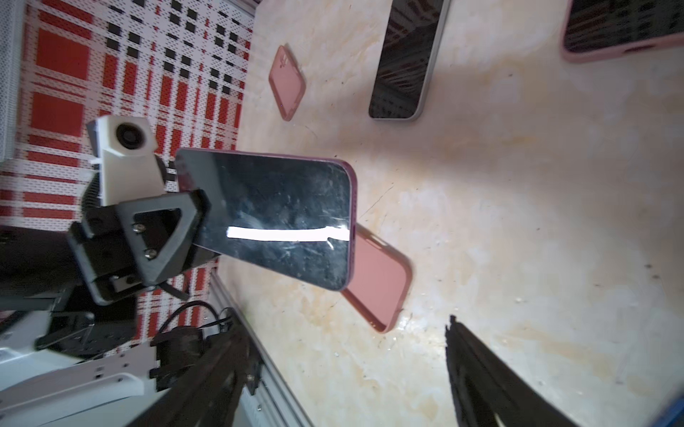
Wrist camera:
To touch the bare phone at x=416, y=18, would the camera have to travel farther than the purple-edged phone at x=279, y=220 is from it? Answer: Yes.
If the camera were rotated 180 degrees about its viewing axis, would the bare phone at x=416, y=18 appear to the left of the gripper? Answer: Yes.
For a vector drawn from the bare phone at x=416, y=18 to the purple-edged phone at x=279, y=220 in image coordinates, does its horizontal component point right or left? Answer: Left.
